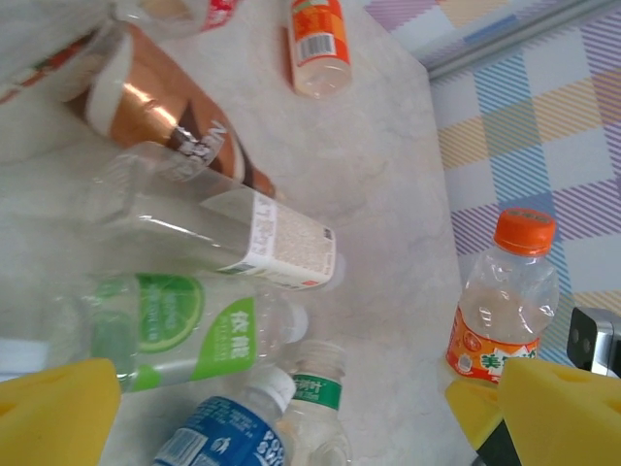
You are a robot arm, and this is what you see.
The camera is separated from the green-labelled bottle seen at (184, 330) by 19.1 centimeters.
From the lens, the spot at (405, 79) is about 65.7 centimeters away.
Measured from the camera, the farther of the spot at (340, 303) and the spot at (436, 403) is the spot at (436, 403).
